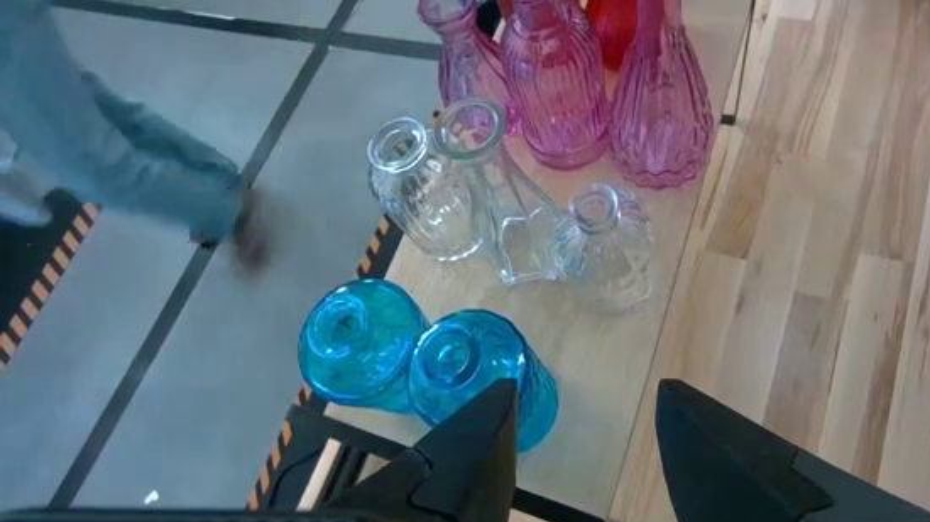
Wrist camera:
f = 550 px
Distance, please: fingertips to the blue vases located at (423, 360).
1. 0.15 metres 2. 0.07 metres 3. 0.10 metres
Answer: 1. 0.15 metres
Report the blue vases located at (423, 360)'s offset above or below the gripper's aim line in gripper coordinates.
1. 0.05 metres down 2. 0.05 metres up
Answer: 1. 0.05 metres down
